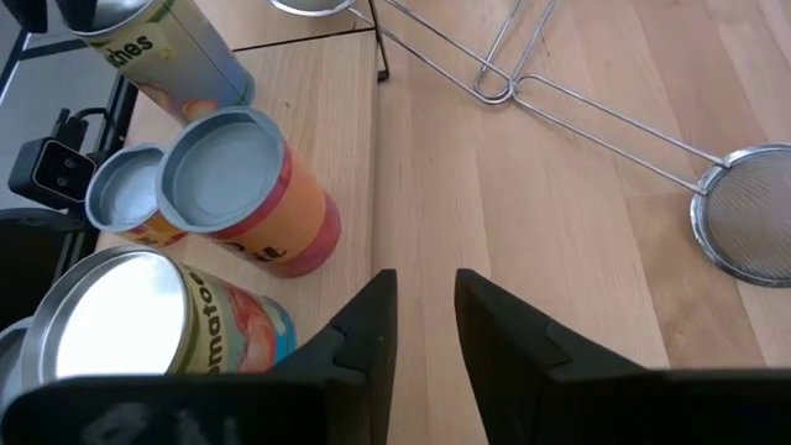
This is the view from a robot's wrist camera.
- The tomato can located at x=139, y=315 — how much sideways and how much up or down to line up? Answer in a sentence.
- Move 0.105 metres to the left and 0.028 metres down.
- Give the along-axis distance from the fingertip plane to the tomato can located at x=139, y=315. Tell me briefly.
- Something like 0.030 metres.
